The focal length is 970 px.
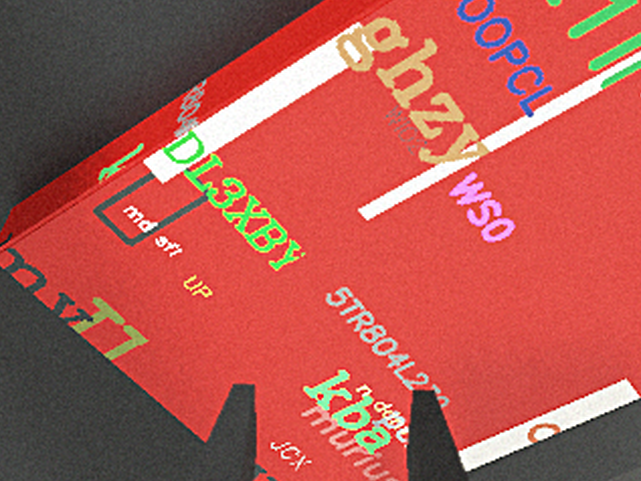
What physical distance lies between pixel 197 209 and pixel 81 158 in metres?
0.037

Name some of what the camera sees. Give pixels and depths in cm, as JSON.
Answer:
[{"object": "book", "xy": [488, 170], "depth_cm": 21.3}]

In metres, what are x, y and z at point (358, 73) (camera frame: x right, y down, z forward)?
(0.008, -0.034, 0.199)

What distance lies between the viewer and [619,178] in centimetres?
21.3

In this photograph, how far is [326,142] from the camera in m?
0.209

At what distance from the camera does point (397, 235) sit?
22.4cm

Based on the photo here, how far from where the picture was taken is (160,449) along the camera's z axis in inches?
11.91

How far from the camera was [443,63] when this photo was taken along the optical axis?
0.647ft

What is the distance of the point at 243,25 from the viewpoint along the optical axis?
214mm

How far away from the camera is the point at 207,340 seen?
246mm

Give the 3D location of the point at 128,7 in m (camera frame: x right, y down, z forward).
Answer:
(-0.042, -0.052, 0.212)

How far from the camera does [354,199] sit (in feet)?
0.717
